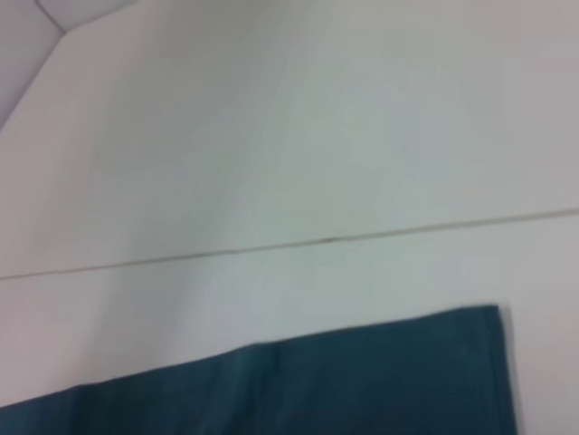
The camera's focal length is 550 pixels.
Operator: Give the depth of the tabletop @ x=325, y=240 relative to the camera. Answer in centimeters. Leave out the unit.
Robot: 46.2
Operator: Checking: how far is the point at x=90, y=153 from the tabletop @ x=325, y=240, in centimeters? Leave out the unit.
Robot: 45.0
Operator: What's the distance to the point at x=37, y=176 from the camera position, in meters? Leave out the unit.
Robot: 0.807
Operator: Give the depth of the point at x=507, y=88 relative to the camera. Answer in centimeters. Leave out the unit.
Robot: 46.6
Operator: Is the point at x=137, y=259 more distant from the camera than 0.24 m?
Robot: Yes.
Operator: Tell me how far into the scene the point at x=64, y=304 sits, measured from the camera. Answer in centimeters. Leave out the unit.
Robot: 58.7
